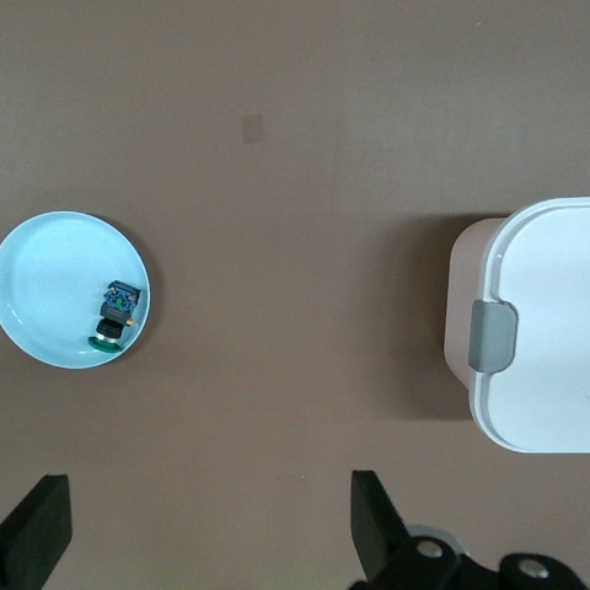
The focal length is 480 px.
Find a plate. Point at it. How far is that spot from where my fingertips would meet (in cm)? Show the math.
Where the fingertips would meet: at (213, 480), depth: about 16.4 cm
Plate: at (49, 277), depth: about 55.8 cm
Ahead = object depth - fingertip depth = 55.8 - 16.4 = 39.4 cm
Right of the fingertips: about -21.7 cm
Down from the fingertips: about -8.9 cm
Straight-line distance = sqrt(ahead^2 + right^2 + down^2) = sqrt(39.4^2 + (-21.7)^2 + (-8.9)^2) = 45.9 cm
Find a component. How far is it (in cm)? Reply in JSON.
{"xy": [117, 317], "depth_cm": 54.0}
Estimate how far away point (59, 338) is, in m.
0.574
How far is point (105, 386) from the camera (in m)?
0.590
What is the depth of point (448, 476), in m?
0.615
